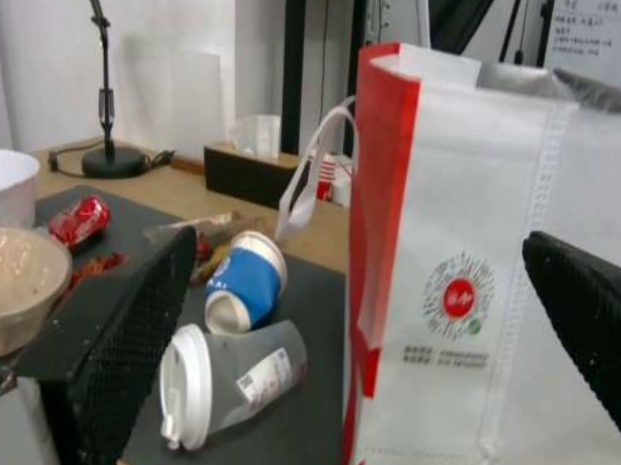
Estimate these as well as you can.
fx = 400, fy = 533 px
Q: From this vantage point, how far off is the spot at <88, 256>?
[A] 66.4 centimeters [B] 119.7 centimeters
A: [A]
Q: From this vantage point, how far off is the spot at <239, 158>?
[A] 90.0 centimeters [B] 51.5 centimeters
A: [A]
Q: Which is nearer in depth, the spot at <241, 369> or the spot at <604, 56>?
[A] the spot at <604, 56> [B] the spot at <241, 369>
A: [B]
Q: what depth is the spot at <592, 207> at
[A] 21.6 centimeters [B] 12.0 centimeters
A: [A]
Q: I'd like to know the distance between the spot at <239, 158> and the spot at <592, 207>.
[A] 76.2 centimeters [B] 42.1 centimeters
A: [A]
